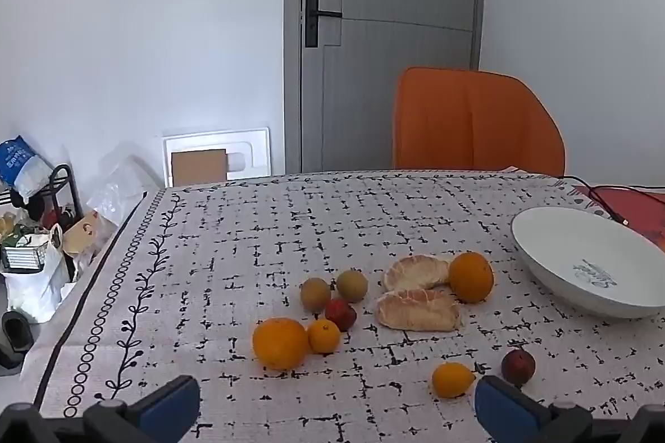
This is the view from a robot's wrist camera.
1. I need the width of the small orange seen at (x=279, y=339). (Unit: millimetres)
37 millimetres
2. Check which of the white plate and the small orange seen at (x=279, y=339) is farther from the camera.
the white plate
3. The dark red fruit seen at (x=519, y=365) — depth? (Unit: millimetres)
266 millimetres
